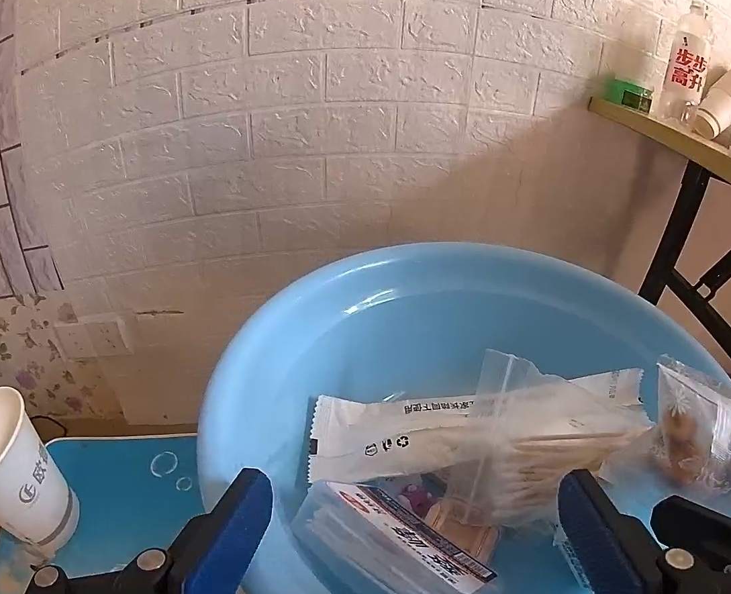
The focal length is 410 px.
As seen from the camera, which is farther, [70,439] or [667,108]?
[667,108]

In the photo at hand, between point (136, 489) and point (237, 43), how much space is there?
0.51 meters

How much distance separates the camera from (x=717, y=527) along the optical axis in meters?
0.07

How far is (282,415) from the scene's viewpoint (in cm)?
18.1

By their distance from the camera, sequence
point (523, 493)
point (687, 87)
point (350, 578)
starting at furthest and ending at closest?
point (687, 87)
point (523, 493)
point (350, 578)

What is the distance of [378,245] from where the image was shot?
0.65 m

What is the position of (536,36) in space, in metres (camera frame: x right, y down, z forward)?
(0.222, -0.382, 0.466)

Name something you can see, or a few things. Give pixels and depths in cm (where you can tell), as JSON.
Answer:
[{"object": "white paper cup", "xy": [7, 464]}, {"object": "long white sealed wrapper", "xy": [409, 443], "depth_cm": 18.6}, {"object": "red-and-white label", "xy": [401, 537], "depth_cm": 12.9}, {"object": "small table", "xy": [101, 464], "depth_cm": 22.4}]

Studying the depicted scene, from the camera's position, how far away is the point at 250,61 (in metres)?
0.47

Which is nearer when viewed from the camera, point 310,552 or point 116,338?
point 310,552

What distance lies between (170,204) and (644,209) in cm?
80.0

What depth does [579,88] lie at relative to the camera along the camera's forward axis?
1.666 feet

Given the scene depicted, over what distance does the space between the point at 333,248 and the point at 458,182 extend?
8.44 inches

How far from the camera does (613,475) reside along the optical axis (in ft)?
0.39

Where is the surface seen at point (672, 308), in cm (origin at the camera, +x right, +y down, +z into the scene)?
(71.4, -0.1, 77.6)

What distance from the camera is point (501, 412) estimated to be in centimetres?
17.0

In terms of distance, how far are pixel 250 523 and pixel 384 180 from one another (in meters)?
0.55

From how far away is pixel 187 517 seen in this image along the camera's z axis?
196 millimetres
